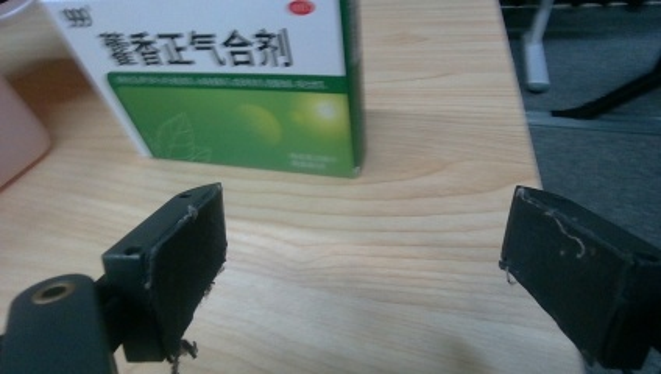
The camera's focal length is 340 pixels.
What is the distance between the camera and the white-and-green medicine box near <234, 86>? 0.160 m
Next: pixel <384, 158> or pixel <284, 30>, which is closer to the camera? pixel <284, 30>
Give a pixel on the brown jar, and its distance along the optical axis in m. I'd need a view that shows the brown jar, and this one doesn't.
